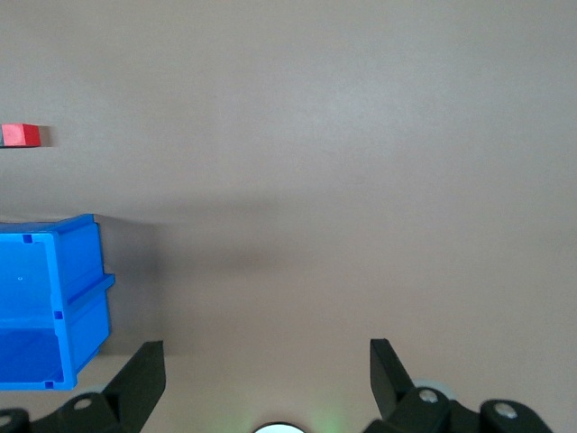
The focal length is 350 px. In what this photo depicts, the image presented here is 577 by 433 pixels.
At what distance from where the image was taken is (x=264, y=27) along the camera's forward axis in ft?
1.86

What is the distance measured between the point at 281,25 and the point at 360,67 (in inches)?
5.70

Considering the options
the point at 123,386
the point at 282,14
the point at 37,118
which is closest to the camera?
the point at 123,386

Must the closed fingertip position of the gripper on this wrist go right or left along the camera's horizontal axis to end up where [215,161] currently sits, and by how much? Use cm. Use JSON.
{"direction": "left", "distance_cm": 12.1}

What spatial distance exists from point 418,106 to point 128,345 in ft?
2.28

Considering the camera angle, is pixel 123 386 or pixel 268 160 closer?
pixel 123 386

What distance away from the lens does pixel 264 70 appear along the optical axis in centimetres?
57.9

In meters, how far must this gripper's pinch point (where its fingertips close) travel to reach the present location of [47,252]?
0.46

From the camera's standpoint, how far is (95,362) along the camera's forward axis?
0.69 m

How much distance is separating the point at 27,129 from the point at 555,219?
929 mm

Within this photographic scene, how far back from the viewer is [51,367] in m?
0.55

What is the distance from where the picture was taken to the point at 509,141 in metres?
0.60

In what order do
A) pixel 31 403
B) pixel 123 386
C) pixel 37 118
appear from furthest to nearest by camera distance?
pixel 31 403
pixel 37 118
pixel 123 386

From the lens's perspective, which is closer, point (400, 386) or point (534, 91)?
point (400, 386)

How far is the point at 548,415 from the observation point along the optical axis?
2.292ft

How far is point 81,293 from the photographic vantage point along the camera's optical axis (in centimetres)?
56.0

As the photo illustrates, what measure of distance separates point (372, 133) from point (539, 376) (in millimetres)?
584

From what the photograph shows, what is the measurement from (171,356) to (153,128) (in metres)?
0.43

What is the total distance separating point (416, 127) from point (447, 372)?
1.565ft

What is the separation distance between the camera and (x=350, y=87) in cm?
58.2

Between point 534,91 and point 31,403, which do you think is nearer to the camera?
point 534,91

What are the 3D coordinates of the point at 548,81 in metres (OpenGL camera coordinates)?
(0.430, 0.227, -0.576)

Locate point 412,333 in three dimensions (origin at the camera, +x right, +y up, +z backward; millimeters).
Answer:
(234, -222, -668)

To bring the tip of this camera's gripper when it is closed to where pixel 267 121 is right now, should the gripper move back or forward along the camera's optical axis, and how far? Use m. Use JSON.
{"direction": "forward", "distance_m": 0.431}

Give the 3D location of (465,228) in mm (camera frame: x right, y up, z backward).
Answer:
(316, -19, -627)

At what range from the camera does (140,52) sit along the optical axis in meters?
0.58

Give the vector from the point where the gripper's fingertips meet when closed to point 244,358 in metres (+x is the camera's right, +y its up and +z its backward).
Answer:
(-0.079, -0.216, -0.518)
